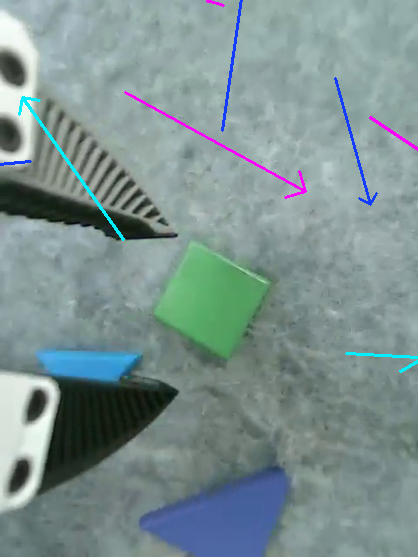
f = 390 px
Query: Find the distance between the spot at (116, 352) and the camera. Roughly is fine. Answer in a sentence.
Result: From where the picture was taken, the spot at (116, 352) is about 16 cm away.
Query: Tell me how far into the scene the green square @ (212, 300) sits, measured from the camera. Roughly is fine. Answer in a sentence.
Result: From where the picture was taken, the green square @ (212, 300) is about 14 cm away.
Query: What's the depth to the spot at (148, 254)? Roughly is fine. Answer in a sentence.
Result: Seen from the camera, the spot at (148, 254) lies at a depth of 15 cm.
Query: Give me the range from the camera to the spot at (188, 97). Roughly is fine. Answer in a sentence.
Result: The distance from the camera to the spot at (188, 97) is 15 cm.
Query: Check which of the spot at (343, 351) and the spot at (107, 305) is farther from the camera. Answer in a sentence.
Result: Of the spot at (343, 351) and the spot at (107, 305), the one sitting further away is the spot at (107, 305).
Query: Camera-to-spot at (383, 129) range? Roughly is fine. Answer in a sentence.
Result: Measured from the camera, the spot at (383, 129) is 13 cm away.
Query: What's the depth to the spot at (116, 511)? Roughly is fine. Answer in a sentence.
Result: The spot at (116, 511) sits 16 cm from the camera.
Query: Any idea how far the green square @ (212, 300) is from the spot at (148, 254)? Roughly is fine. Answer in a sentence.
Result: The green square @ (212, 300) and the spot at (148, 254) are 3 cm apart.
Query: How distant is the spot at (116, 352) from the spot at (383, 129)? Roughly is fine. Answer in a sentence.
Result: The vector from the spot at (383, 129) to the spot at (116, 352) has a length of 13 cm.
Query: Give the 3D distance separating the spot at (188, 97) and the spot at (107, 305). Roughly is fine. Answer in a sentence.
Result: The direct distance between the spot at (188, 97) and the spot at (107, 305) works out to 9 cm.
